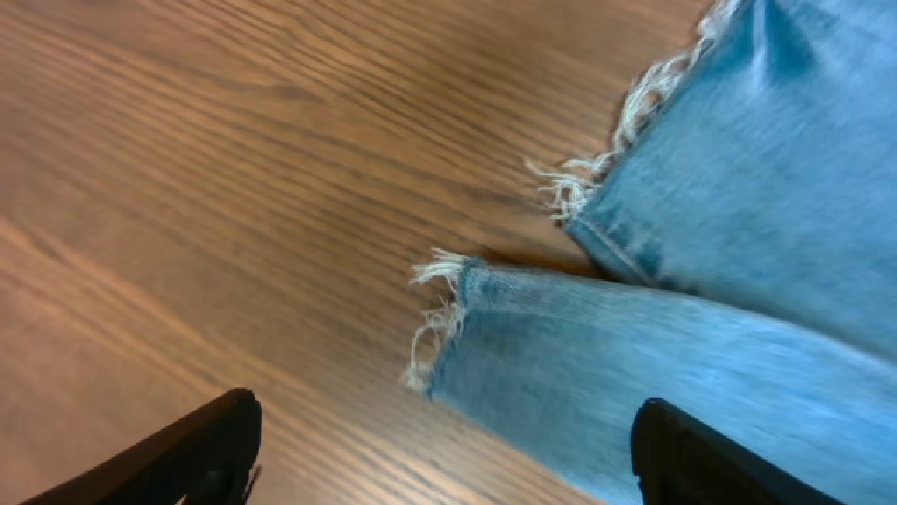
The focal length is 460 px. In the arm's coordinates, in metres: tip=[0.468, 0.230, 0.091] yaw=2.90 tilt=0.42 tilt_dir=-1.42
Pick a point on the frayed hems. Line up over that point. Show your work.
Frayed hems: pixel (467, 285)
Spot straight below the gripper: (487, 319)
Error right in the image ≈ -0.009 m
Error up in the image ≈ 0.014 m
Image right, in the arm's axes = (cos(yaw), sin(yaw)) = (cos(2.90), sin(2.90)) = (-0.971, 0.239)
Image up, in the arm's axes = (-sin(yaw), cos(yaw)) = (-0.239, -0.971)
Move = error right × image right + error up × image up = -0.009 × (-0.971, 0.239) + 0.014 × (-0.239, -0.971) = (0.005, -0.016) m
Target = tip + move = (0.468, 0.230) + (0.005, -0.016) = (0.473, 0.214) m
Length of the move = √(0.005² + (-0.016)²) = 0.017 m
Already lined up (within 0.02 m)? 0.017 < 0.02, so yes
